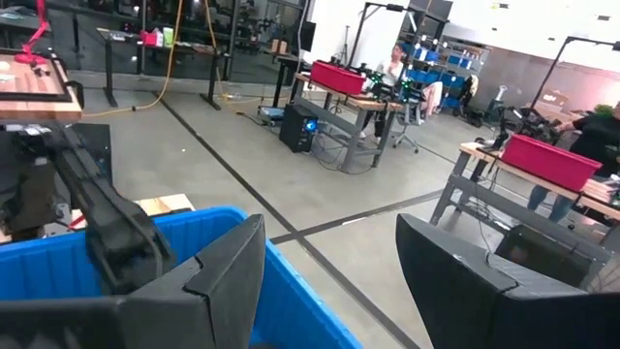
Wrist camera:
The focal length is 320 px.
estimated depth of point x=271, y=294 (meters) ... 0.61
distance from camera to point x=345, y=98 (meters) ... 3.51
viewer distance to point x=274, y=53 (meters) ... 4.34
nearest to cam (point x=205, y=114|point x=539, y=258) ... point x=539, y=258
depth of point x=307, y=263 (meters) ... 2.19
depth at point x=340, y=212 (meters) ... 2.91
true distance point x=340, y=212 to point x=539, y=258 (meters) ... 1.52
